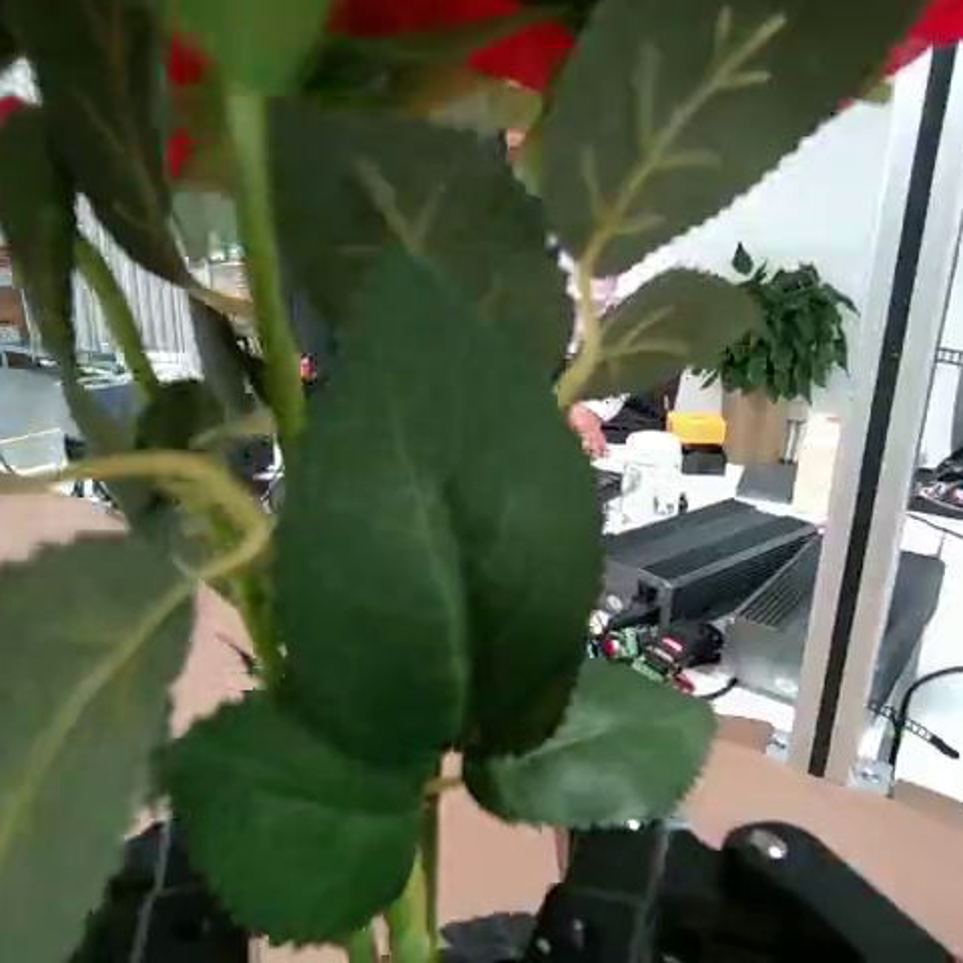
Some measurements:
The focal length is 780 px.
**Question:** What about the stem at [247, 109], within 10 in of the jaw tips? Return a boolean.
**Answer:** true

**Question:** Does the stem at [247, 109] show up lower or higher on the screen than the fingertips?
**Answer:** higher

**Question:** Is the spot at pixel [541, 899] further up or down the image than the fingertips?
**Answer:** down

